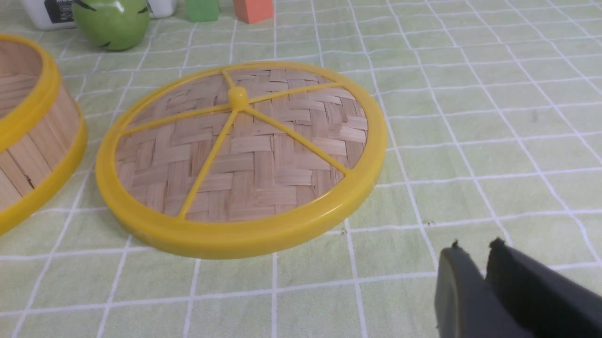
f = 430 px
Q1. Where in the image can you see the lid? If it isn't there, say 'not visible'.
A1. (245, 150)

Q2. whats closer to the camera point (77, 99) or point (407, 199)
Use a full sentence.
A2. Checking point (77, 99) against point (407, 199), the one with less depth is point (407, 199).

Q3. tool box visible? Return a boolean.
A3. False

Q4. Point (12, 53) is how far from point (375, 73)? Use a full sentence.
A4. The distance separating point (375, 73) and point (12, 53) is roughly 32.8cm.

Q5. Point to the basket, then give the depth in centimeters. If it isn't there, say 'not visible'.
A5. (32, 127), 29.8cm

